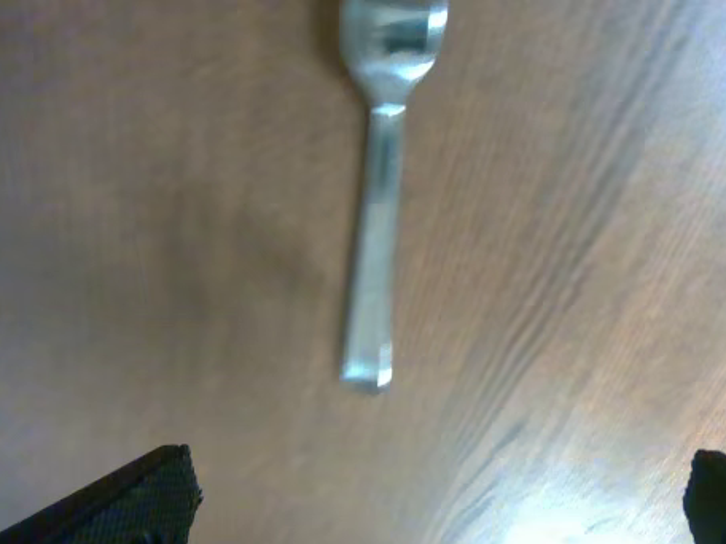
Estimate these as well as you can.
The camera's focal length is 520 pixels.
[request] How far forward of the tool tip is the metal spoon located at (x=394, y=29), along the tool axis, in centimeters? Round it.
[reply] 11
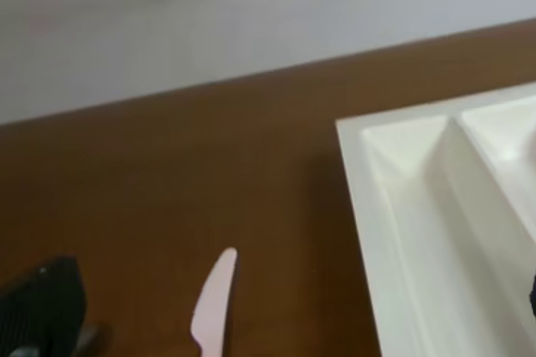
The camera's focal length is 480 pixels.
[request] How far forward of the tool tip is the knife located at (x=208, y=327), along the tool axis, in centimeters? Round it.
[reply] 14
